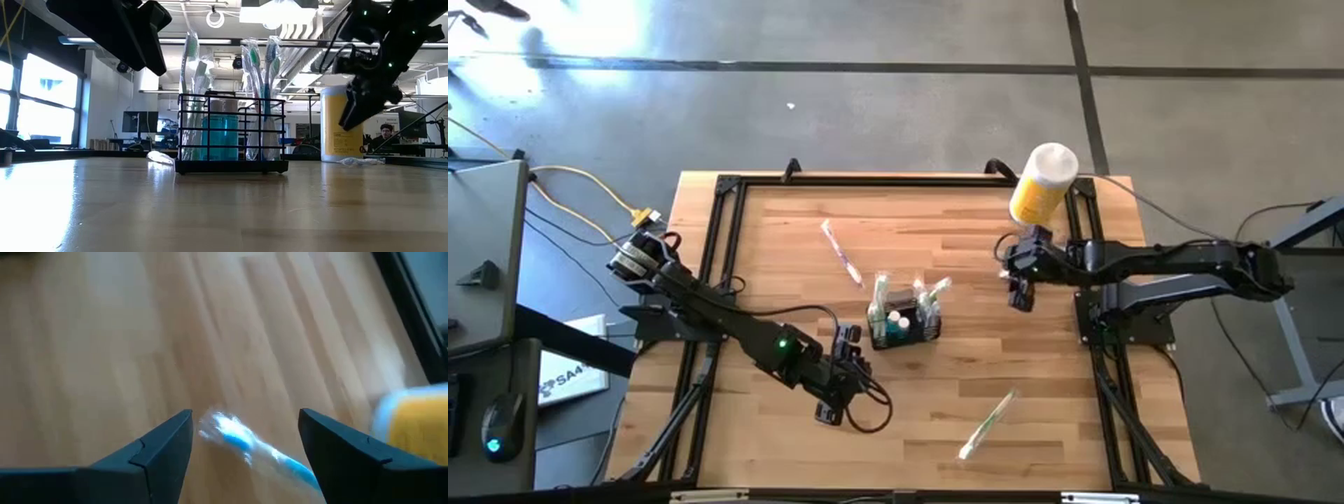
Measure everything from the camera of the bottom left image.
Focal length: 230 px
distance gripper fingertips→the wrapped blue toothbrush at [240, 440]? 0.081m
